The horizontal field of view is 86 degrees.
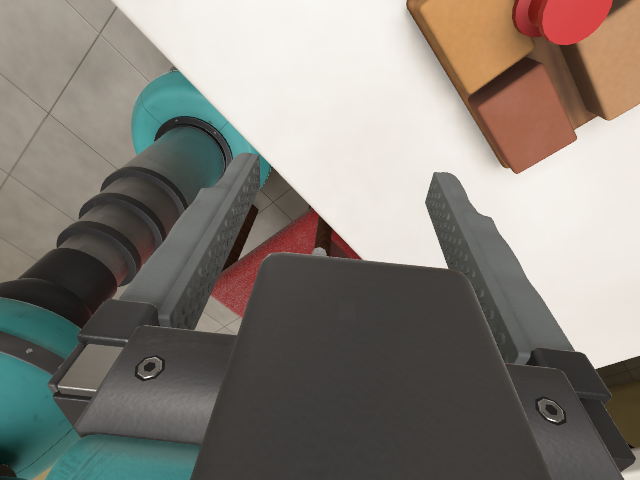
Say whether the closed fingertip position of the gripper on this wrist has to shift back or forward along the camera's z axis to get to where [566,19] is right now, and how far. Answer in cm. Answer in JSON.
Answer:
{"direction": "forward", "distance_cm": 7.8}

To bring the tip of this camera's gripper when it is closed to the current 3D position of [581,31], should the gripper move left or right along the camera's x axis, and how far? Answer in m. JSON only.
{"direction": "right", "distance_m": 0.176}

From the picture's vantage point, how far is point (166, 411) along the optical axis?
53 millimetres

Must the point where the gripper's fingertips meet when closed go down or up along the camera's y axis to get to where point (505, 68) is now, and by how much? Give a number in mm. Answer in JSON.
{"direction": "up", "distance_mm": 128}

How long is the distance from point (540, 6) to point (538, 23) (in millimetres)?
10

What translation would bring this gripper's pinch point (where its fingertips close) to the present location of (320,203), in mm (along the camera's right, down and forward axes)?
(-11, -21, 314)

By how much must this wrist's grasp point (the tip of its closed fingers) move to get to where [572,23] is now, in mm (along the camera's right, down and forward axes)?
(168, -124, 79)

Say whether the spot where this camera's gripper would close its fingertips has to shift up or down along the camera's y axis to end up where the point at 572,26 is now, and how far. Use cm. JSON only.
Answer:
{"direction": "up", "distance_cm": 12.3}

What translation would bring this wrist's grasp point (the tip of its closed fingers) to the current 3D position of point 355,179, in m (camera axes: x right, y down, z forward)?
(0.035, -0.050, 0.289)

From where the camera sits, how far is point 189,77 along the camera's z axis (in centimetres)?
39.7

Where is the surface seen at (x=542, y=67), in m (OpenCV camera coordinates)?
(0.202, -0.157, 0.313)

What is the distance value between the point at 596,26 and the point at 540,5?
43 millimetres

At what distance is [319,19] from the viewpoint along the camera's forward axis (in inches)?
13.90

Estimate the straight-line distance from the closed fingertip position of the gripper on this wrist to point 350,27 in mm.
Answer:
269

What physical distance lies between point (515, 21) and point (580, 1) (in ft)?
0.19

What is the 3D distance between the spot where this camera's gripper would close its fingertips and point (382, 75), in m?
0.27

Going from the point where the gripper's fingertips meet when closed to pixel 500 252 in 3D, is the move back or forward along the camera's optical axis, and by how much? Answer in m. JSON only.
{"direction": "back", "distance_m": 0.056}

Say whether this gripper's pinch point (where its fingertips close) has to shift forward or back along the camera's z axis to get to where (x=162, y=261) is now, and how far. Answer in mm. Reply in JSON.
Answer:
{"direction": "back", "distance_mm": 71}

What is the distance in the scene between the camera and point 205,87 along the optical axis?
0.40 metres

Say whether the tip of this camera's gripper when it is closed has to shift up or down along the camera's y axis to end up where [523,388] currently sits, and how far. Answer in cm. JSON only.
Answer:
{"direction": "down", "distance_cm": 5.5}
